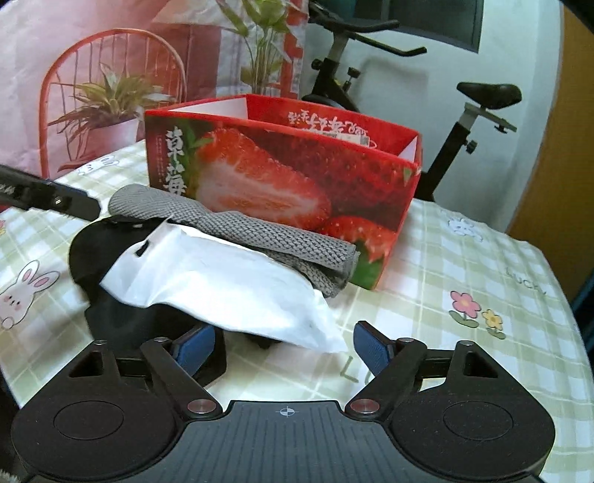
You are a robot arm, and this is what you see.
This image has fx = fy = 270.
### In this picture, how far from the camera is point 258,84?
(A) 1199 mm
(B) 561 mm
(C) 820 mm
C

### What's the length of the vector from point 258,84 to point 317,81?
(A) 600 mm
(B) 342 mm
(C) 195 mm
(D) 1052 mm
B

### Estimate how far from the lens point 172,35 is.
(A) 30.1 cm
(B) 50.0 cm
B

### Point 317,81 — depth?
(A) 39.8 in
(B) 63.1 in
A

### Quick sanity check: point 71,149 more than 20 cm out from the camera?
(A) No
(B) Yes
B

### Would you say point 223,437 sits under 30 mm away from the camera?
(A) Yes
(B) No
B

